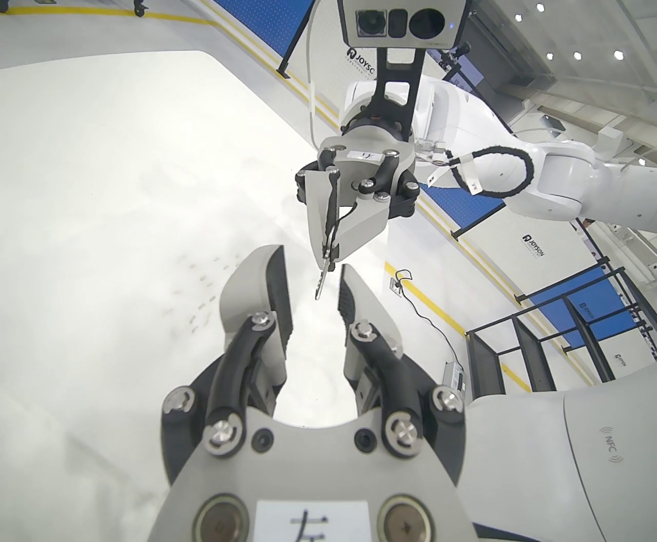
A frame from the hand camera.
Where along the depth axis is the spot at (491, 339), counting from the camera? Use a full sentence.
The picture puts the spot at (491, 339) at a depth of 240.6 cm.
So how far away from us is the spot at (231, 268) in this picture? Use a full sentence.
The picture puts the spot at (231, 268) at a depth of 28.8 cm.
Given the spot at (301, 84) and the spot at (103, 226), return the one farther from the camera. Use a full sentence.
Of the spot at (301, 84) and the spot at (103, 226), the one sitting further away is the spot at (301, 84).
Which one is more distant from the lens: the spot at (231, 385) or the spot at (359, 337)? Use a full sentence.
Of the pair the spot at (231, 385) and the spot at (359, 337), the one farther out is the spot at (359, 337).
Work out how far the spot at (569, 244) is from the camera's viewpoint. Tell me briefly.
The spot at (569, 244) sits 312.4 cm from the camera.
